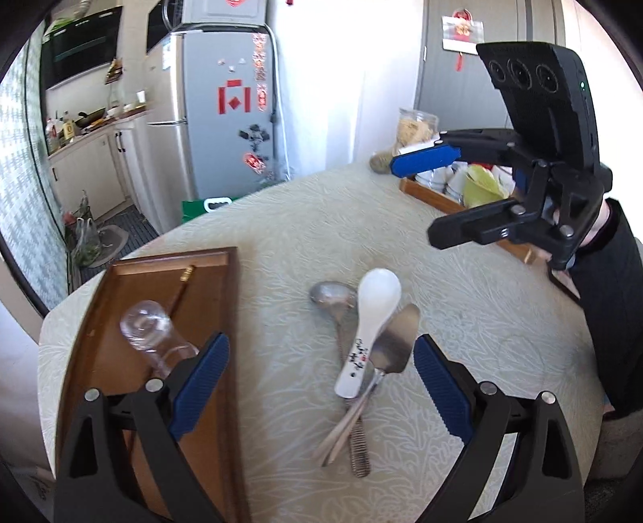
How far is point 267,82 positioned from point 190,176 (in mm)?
443

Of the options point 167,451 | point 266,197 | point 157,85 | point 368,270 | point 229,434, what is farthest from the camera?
point 157,85

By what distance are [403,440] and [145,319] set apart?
19.6cm

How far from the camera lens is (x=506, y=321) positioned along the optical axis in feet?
0.721

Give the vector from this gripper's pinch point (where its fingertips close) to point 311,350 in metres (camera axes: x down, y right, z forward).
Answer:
(0.036, -0.006, 0.070)

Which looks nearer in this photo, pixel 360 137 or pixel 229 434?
pixel 229 434

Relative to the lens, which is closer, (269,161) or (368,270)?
(368,270)

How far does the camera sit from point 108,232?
125.0cm

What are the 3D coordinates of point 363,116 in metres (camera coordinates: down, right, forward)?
(-0.613, 0.181, 0.868)

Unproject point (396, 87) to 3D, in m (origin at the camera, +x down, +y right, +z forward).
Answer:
(-0.860, 0.370, 0.922)

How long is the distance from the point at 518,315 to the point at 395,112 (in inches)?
45.51

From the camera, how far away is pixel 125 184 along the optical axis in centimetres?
139.6

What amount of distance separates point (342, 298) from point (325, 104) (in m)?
0.756

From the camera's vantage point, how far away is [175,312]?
0.205 m

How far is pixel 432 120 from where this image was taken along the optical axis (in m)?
0.444

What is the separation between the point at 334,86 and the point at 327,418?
2.952ft

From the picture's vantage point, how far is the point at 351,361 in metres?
0.177

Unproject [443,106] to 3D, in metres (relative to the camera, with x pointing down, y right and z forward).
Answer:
(-0.909, 0.708, 1.061)

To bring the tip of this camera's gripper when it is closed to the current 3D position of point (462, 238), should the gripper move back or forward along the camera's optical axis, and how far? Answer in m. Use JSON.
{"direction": "back", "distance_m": 0.024}

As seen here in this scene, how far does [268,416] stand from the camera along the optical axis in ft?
0.508

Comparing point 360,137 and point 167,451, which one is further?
point 360,137

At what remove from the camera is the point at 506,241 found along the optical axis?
318 mm

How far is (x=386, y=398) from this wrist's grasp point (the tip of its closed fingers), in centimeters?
9.4

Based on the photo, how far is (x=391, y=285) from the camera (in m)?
0.233

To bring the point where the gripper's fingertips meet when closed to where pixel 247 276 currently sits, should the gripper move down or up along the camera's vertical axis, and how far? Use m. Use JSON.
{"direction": "up", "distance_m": 0.023}

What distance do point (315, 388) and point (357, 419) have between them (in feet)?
0.134

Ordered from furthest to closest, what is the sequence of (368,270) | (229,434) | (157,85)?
(157,85) > (368,270) > (229,434)
